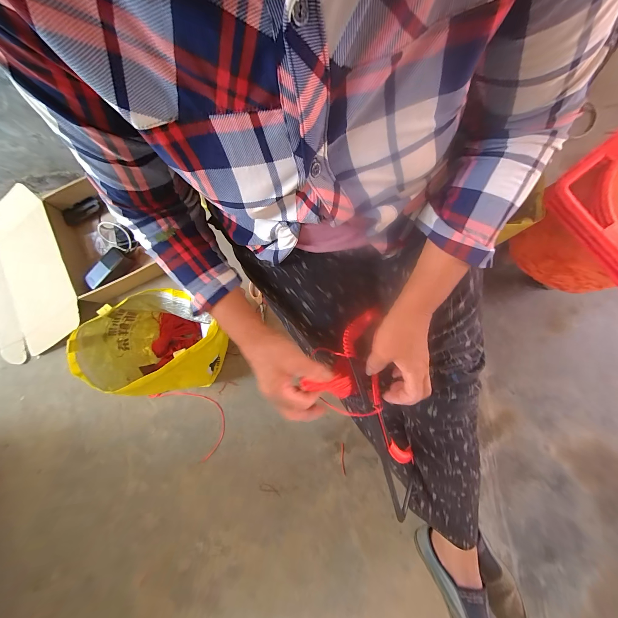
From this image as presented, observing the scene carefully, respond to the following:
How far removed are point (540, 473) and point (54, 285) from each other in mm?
1523

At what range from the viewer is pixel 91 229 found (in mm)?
774

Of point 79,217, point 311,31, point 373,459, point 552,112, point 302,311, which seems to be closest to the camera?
point 311,31

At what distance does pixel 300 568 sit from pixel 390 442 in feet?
1.707

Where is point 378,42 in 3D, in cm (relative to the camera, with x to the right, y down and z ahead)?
(4.5, -17.1, 16.8)

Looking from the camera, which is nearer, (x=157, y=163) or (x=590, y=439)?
(x=157, y=163)

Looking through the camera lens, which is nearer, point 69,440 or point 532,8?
point 532,8

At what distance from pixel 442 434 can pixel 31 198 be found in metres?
1.190

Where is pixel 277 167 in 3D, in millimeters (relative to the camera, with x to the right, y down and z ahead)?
(-29, -130, 241)

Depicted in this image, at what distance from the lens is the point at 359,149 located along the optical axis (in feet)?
0.773

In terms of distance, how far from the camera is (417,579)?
62.2 centimetres

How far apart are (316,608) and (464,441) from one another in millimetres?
602

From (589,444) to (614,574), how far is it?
313mm

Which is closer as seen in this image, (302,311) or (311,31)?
(311,31)

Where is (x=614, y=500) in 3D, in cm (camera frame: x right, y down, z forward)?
(80.7, 50.6, 69.1)

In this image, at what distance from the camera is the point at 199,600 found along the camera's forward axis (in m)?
0.650

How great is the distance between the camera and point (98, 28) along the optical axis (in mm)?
155

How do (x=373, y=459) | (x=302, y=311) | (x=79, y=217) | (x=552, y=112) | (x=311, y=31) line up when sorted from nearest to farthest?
(x=311, y=31), (x=552, y=112), (x=302, y=311), (x=373, y=459), (x=79, y=217)

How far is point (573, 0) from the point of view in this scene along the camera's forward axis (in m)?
0.169

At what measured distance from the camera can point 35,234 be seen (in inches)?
31.06

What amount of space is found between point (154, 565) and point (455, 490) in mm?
772

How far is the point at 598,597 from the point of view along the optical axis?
651 mm

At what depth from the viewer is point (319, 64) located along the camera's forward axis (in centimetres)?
17.0
